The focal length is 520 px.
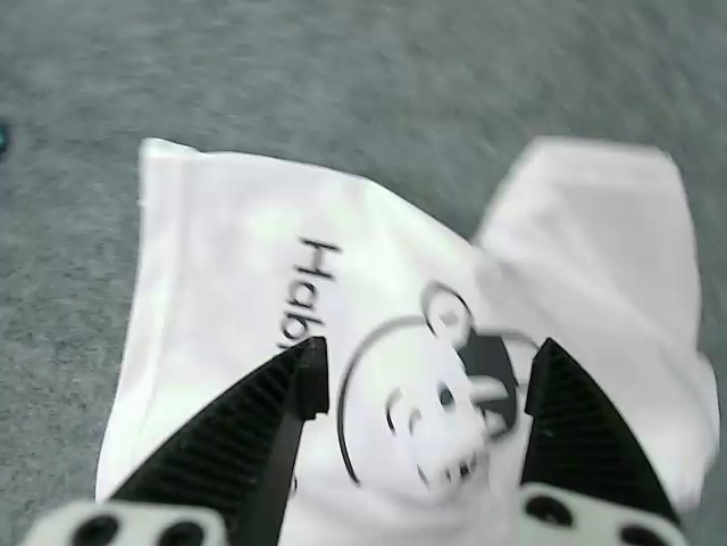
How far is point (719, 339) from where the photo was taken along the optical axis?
0.274 meters

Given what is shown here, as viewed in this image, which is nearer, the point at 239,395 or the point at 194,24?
the point at 239,395

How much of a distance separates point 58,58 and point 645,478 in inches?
10.34

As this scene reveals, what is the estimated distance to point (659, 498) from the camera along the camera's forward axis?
0.256ft

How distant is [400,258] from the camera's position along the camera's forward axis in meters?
0.238

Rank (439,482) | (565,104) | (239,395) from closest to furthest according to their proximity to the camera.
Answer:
(239,395) → (439,482) → (565,104)

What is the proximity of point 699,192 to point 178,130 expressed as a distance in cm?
25.8

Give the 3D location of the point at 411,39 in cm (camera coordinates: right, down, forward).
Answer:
(2.8, -10.7, 24.3)

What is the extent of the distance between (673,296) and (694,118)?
0.294ft

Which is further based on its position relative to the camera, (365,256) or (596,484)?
(365,256)

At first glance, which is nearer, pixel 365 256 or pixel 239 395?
pixel 239 395

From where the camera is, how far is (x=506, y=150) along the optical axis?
25.2cm

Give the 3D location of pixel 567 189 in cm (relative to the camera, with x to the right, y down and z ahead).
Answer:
(10.6, -3.9, 25.6)

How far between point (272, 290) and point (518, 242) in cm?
12.1

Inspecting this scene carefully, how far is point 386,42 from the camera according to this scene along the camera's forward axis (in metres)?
0.242

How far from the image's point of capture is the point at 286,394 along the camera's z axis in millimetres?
106

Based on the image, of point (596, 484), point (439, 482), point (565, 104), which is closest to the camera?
point (596, 484)

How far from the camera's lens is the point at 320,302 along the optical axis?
24.2cm

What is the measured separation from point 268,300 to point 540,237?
5.31 inches

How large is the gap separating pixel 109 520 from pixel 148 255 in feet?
0.600

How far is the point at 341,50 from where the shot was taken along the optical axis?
0.788 ft

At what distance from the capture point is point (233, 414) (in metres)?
0.099

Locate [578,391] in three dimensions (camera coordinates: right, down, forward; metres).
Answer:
(0.046, 0.025, 0.105)
